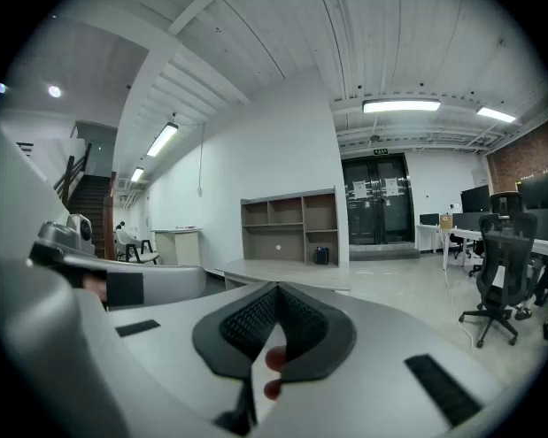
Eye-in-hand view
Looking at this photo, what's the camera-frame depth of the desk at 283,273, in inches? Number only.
34.4

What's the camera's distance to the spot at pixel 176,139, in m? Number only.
2.264

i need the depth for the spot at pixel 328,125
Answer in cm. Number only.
103.4

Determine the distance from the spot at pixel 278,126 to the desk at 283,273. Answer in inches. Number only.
55.8

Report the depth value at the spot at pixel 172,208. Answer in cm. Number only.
237.8

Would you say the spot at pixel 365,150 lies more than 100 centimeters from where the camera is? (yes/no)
Yes.

